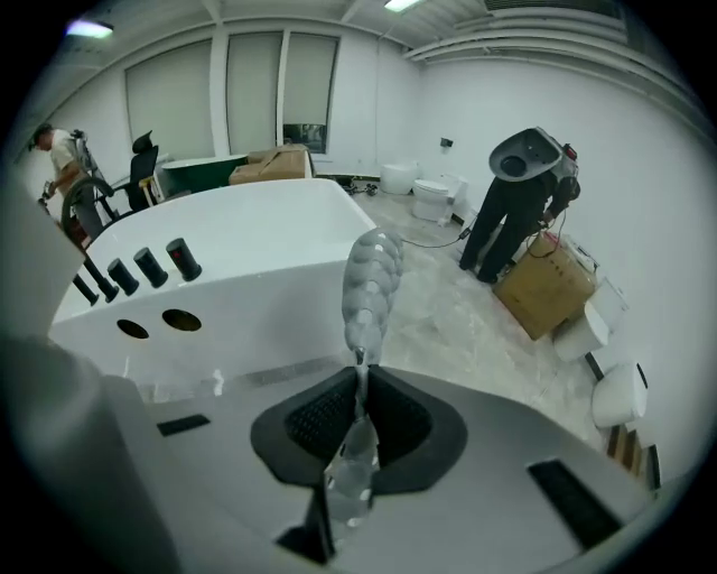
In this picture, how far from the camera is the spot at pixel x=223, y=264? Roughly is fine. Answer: 30 centimetres
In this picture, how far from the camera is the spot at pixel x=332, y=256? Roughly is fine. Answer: 37 centimetres
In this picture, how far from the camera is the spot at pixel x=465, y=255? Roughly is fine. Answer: 135 centimetres
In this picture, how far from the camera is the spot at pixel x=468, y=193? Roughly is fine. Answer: 196 centimetres
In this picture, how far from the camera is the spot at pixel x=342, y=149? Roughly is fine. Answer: 255 centimetres
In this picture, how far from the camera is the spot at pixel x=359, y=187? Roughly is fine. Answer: 265 centimetres
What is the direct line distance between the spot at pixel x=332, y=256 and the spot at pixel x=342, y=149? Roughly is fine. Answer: 323 centimetres
